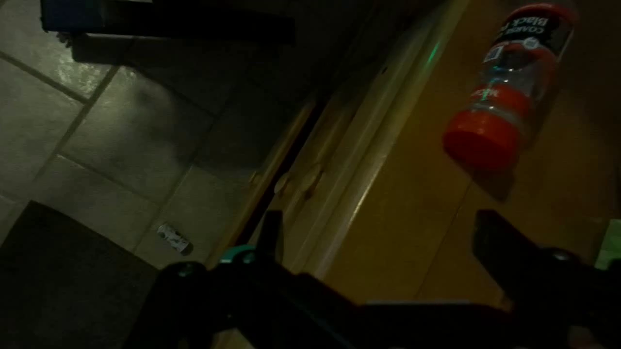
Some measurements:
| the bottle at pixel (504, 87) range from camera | 0.27 meters |
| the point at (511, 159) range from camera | 0.26 meters |
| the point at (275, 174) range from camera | 0.79 meters |
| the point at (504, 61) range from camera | 0.27 meters |
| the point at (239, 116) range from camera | 1.08 meters |
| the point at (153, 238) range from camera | 1.00 meters |
